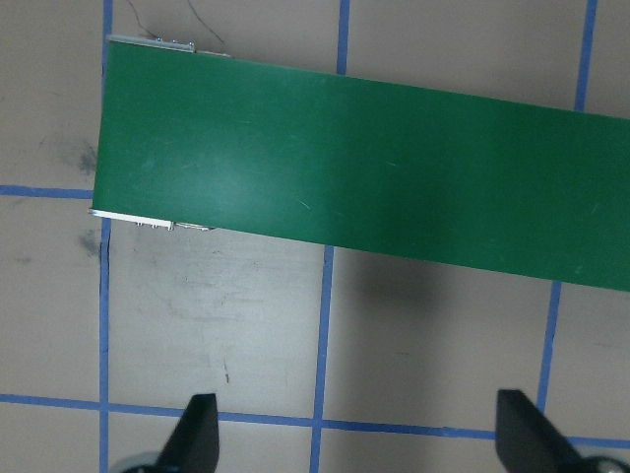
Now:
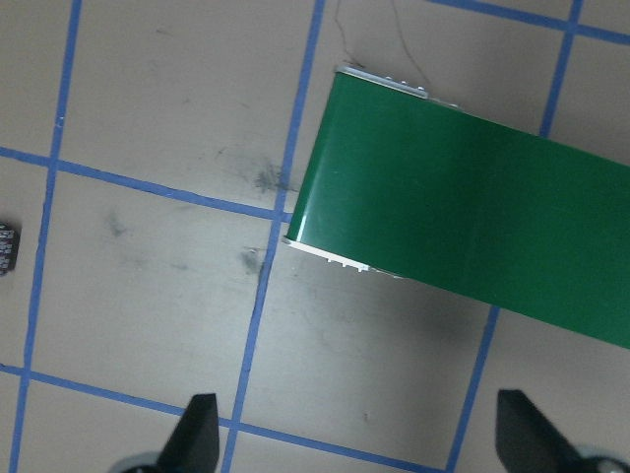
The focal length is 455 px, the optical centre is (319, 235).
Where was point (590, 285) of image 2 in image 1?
[386, 205]
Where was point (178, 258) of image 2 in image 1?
[20, 251]
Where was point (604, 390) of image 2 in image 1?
[451, 313]
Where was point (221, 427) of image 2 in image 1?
[90, 410]
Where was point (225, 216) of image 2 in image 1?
[57, 203]
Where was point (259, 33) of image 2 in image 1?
[57, 23]
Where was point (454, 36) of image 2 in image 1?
out of view
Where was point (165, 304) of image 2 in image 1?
[16, 299]
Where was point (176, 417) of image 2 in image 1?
[46, 409]
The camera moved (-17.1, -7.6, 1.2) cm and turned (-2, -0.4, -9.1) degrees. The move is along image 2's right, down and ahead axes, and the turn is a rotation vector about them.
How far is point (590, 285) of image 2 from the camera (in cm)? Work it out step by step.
In image 1: (386, 205)
Lens distortion: small
Without the rotation = (386, 205) rotated by (2, 0.4, 9.1) degrees = (395, 200)
Shift in x = 395 - 590 = -195 px
Pixels from centre = 395 - 319 = 76 px
Depth = (focal length * move right - pixels from centre * move ahead) / shift = (455 * (-17.1) - 76 * 1.2) / (-195) = (-7780.5 - 91.2) / (-195) = -7871.7 / (-195) = 40.4 cm
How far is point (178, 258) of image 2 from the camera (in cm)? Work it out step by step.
In image 1: (20, 251)
Lens distortion: small
Without the rotation = (20, 251) rotated by (2, 0.4, 9.1) degrees = (27, 188)
Shift in x = 27 - 178 = -151 px
Pixels from centre = 27 - 319 = -292 px
Depth = (focal length * move right - pixels from centre * move ahead) / shift = (455 * (-17.1) - (-292) * 1.2) / (-151) = (-7780.5 - (-350.4)) / (-151) = -7430.1 / (-151) = 49.2 cm
